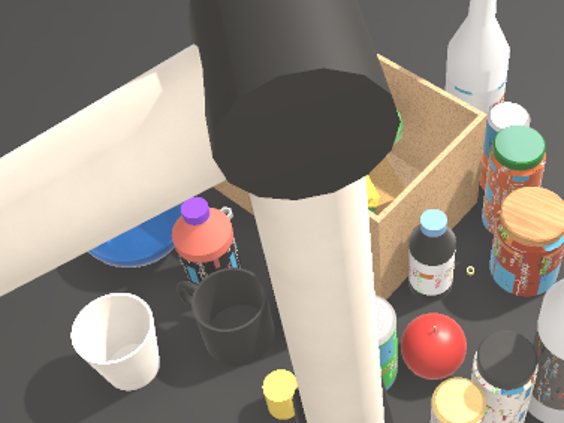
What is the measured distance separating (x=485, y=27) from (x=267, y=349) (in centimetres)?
45.4

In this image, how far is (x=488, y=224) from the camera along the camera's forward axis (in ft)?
3.561

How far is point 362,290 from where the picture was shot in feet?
1.799

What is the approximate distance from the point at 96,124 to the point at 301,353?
240 millimetres

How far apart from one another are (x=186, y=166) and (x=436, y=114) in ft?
2.220

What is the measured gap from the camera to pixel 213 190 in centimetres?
118.9

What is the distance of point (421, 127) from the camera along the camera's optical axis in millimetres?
1099

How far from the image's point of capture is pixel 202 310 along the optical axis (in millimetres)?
1029

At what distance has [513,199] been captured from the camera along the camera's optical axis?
97.8 centimetres

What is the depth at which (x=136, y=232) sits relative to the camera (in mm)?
1156

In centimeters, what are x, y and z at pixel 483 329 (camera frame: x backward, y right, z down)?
(-101.7, 23.9, 14.1)

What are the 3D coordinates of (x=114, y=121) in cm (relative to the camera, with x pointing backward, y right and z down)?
(-43.5, -8.0, -4.3)

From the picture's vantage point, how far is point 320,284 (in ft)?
1.708

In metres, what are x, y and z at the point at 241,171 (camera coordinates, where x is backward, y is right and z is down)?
(-0.405, -0.018, -0.019)

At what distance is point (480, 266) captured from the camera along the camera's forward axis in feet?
3.509
